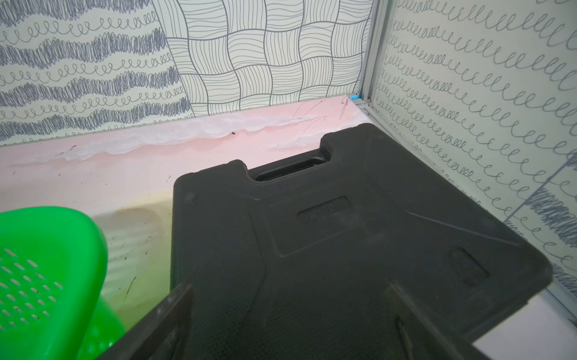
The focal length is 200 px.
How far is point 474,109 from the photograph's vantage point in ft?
0.879

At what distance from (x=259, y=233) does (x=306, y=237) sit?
0.111 ft

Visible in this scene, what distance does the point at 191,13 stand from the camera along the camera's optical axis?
0.335 meters

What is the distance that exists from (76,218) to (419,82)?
46.0 centimetres

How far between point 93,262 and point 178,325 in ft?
0.242

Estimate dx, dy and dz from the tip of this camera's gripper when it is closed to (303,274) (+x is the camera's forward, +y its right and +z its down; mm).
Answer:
(29, 10, 6)

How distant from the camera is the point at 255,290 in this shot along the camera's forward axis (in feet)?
0.389

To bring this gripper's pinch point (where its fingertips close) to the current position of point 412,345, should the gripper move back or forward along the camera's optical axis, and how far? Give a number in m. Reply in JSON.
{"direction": "back", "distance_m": 0.017}

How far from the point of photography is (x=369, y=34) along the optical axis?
0.412 meters

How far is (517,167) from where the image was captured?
23.4cm

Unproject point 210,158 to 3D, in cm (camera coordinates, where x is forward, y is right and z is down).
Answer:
(31.5, -11.8, -2.5)

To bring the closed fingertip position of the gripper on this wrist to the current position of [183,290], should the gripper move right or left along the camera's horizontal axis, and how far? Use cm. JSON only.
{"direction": "left", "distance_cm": 4.5}

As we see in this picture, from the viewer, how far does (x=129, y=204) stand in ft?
0.850

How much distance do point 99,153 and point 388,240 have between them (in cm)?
43.9

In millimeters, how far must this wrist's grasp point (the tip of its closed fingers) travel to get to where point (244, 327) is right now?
35

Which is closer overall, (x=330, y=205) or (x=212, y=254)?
(x=212, y=254)

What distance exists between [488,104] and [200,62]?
450mm

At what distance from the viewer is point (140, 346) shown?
0.062m

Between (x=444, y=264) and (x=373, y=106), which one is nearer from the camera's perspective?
(x=444, y=264)

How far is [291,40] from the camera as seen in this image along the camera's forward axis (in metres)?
0.392

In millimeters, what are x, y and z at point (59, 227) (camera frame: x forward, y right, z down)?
(123, -139, 30)

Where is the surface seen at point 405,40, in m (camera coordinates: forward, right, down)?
(0.362, 0.215, -0.226)

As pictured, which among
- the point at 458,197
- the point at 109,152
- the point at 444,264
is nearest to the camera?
the point at 444,264

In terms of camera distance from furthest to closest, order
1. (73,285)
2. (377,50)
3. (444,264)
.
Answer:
(377,50) → (444,264) → (73,285)

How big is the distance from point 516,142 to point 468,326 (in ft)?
0.774

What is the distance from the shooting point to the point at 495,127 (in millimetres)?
248

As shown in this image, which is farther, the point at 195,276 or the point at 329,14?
the point at 329,14
